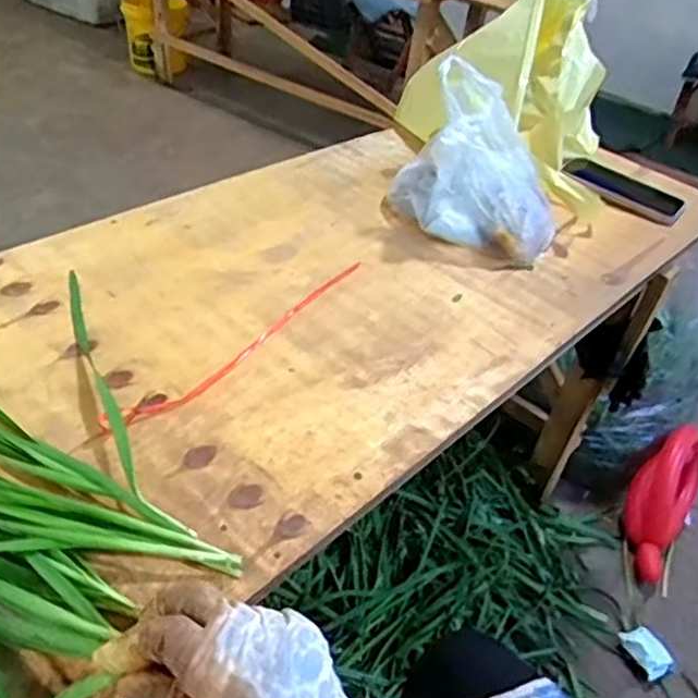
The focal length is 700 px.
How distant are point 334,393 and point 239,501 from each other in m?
0.137

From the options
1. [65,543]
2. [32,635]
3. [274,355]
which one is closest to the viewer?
[32,635]

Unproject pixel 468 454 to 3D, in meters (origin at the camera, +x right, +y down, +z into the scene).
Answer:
(0.212, 0.187, 1.239)

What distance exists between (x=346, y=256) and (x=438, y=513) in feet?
1.738

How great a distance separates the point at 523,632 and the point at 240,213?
2.496ft

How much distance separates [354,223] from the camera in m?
0.820

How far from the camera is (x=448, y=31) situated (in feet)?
7.412

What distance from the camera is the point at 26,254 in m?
0.705

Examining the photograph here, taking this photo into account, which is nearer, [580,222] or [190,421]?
[190,421]

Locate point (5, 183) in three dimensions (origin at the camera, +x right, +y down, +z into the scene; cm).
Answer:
(-104.6, -50.5, 209.7)

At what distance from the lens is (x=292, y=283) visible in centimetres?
70.9

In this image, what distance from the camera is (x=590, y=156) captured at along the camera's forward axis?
0.997m

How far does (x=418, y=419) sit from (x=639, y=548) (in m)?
0.840

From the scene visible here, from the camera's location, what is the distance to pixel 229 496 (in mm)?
496

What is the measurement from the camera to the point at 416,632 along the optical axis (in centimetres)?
100.4

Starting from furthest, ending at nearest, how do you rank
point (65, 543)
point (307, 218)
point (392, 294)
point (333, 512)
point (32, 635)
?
point (307, 218) → point (392, 294) → point (333, 512) → point (65, 543) → point (32, 635)

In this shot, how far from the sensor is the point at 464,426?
1.930 ft

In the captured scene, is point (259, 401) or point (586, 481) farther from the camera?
point (586, 481)

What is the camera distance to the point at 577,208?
85.8 cm

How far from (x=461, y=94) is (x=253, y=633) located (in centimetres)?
65.8

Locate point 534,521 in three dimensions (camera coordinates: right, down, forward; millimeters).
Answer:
(327, 304, 1243)

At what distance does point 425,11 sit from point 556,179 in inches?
62.98

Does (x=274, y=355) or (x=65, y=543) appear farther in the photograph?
(x=274, y=355)
